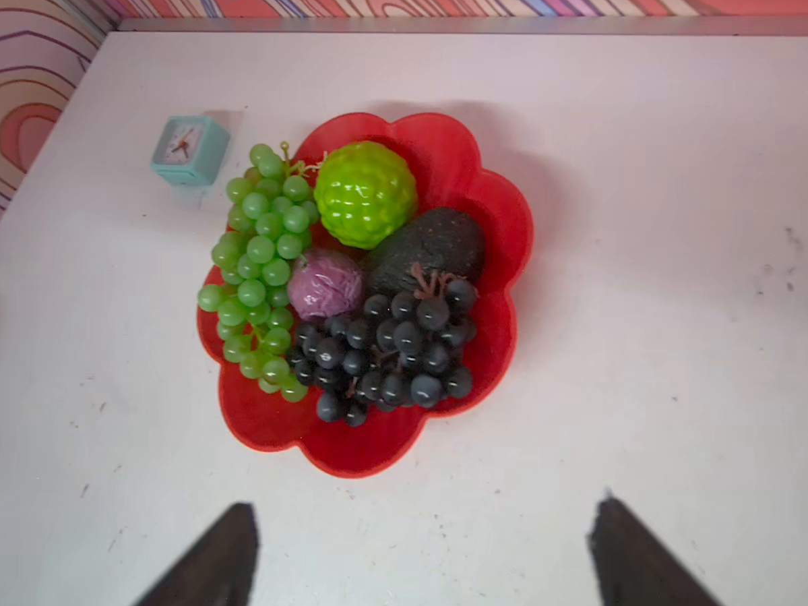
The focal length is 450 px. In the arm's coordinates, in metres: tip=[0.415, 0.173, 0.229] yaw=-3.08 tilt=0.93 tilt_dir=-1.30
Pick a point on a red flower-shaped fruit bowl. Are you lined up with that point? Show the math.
Red flower-shaped fruit bowl: pixel (273, 425)
Spot straight below the gripper: (527, 506)
Offset right in the picture ≈ -0.165 m
Offset up in the picture ≈ 0.045 m
Picture right, in the arm's axes = (cos(yaw), sin(yaw)) = (cos(-3.08), sin(-3.08)) = (-0.998, -0.062)
Picture up, in the arm's axes = (-sin(yaw), cos(yaw)) = (0.062, -0.998)
Move = offset right × picture right + offset up × picture up = -0.165 × (-0.998, -0.062) + 0.045 × (0.062, -0.998) = (0.167, -0.035) m
Target = tip + move = (0.415, 0.173) + (0.167, -0.035) = (0.582, 0.138) m
Length of the move = √(0.167² + (-0.035)²) = 0.171 m
Lined up (within 0.02 m)? 0.171 ≥ 0.02, so no
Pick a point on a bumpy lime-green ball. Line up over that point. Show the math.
Bumpy lime-green ball: pixel (364, 180)
Spot straight below the gripper: (527, 506)
Offset right in the picture ≈ -0.096 m
Offset up in the picture ≈ 0.198 m
Picture right, in the arm's axes = (cos(yaw), sin(yaw)) = (cos(-3.08), sin(-3.08)) = (-0.998, -0.062)
Picture up, in the arm's axes = (-sin(yaw), cos(yaw)) = (0.062, -0.998)
Move = offset right × picture right + offset up × picture up = -0.096 × (-0.998, -0.062) + 0.198 × (0.062, -0.998) = (0.108, -0.192) m
Target = tip + move = (0.415, 0.173) + (0.108, -0.192) = (0.523, -0.019) m
Length of the move = √(0.108² + (-0.192)²) = 0.220 m
Lined up before moving (within 0.02 m)? 0.220 ≥ 0.02, so no
